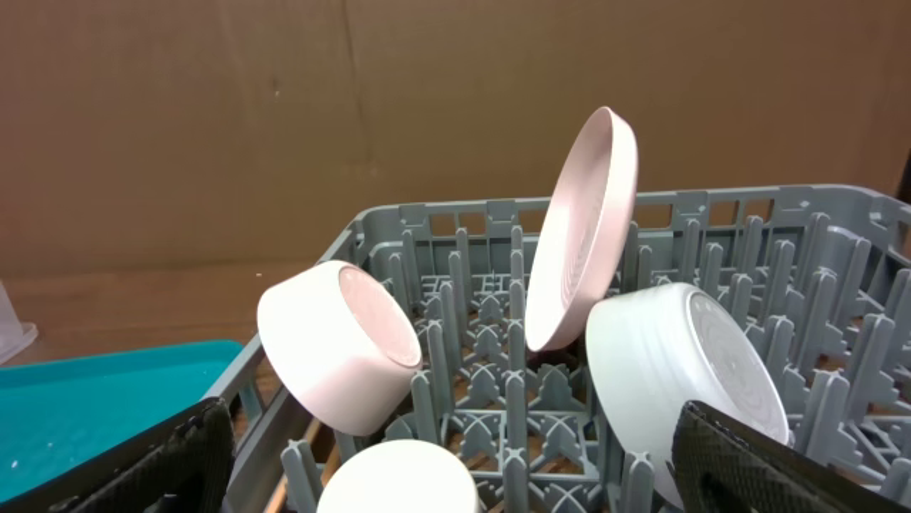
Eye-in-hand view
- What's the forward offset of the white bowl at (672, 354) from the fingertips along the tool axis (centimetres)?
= 9.7
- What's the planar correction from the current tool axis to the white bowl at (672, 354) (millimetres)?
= right by 98, down by 54
